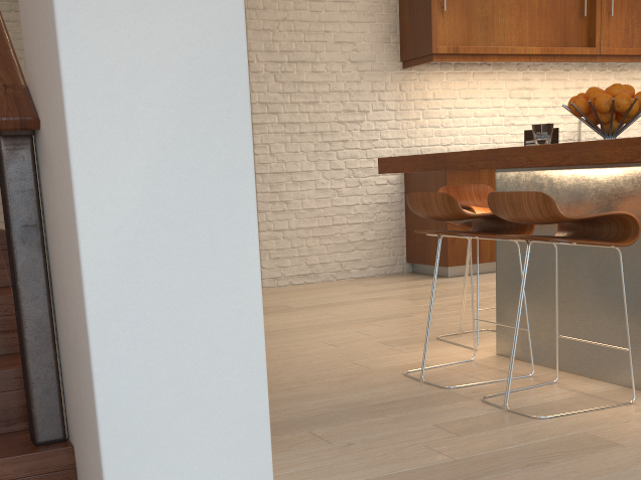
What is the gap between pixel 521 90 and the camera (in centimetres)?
794

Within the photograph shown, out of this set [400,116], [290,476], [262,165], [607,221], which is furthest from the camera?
[400,116]

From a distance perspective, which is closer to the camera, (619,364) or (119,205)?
(119,205)

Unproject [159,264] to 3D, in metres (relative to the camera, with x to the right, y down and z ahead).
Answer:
(-0.38, 0.06, 2.10)

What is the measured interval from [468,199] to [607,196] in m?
1.17

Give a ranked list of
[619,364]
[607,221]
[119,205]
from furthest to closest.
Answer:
[619,364], [607,221], [119,205]

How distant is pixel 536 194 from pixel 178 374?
143 cm

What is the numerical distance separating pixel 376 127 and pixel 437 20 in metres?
0.92

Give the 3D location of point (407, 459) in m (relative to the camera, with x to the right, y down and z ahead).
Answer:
(0.26, 0.66, 2.61)

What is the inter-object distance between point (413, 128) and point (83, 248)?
18.6ft

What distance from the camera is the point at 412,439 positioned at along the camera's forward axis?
2807 mm

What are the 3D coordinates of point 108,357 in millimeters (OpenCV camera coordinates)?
(-503, 278, 2048)

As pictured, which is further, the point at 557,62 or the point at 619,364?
the point at 557,62

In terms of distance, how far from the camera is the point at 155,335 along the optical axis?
6.88 feet

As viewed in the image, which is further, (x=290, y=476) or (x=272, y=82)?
(x=272, y=82)

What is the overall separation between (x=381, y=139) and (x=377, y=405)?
4.32 metres

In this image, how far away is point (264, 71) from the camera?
6843mm

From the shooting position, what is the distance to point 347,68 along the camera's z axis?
23.5ft

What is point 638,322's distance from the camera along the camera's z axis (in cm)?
329

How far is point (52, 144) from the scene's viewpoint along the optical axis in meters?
2.15

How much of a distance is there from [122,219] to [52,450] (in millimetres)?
735

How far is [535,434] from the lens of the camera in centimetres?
281

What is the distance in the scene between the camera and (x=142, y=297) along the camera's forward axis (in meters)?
2.08
